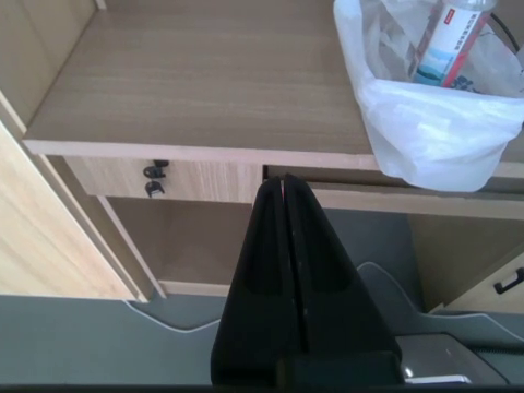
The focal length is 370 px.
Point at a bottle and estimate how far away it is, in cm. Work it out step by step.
Position in the image: (437, 43)
Endpoints: (428, 26), (469, 49)
Size in pixels = √((469 − 428)² + (49 − 26)²) = 47 px
Physical size ≈ 5.3 cm
Depth = focal length × physical size / size in pixels = 370 × 5.3 / 47 = 41.7 cm
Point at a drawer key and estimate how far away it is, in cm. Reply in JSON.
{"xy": [522, 274], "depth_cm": 72.6}
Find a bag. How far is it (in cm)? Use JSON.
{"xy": [441, 130], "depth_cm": 38.2}
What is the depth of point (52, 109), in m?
0.51
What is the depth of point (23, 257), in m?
0.80
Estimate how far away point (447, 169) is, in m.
0.40
